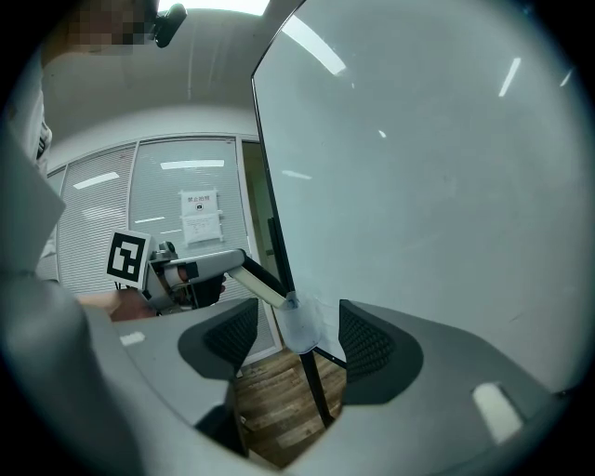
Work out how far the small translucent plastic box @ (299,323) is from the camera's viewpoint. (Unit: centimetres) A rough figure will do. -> approx. 21cm
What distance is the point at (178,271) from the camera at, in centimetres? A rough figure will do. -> approx. 14cm
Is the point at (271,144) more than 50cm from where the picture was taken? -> no
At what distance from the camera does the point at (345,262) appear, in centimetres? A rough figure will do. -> approx. 19cm
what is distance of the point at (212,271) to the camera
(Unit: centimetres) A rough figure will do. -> approx. 16cm
